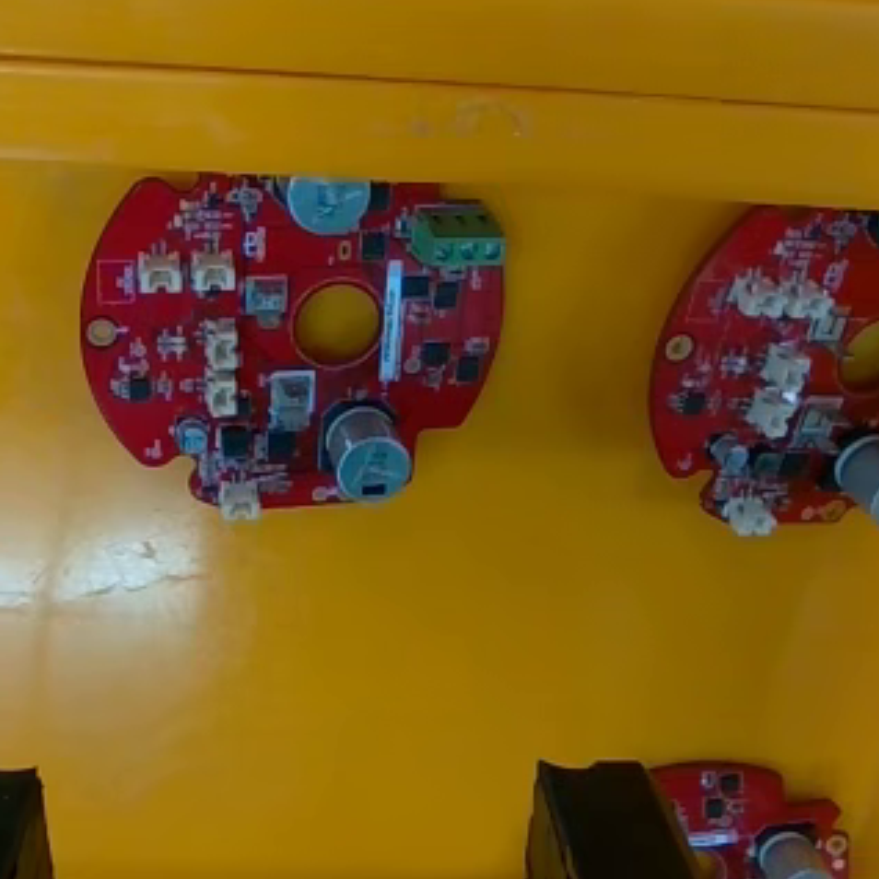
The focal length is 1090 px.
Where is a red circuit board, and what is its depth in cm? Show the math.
Pixel: (150, 374)
Endpoints: (82, 335), (494, 353)
Span in pixels = sqrt((494 - 82)^2 + (353 - 335)^2) = 412 px
Real span ≈ 9.1 cm
Distance = focal length * real span / span in pixels = 1090 * 9.1 / 412 = 24.1 cm
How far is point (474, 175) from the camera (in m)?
0.16
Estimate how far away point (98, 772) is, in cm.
29.8
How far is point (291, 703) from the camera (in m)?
0.29
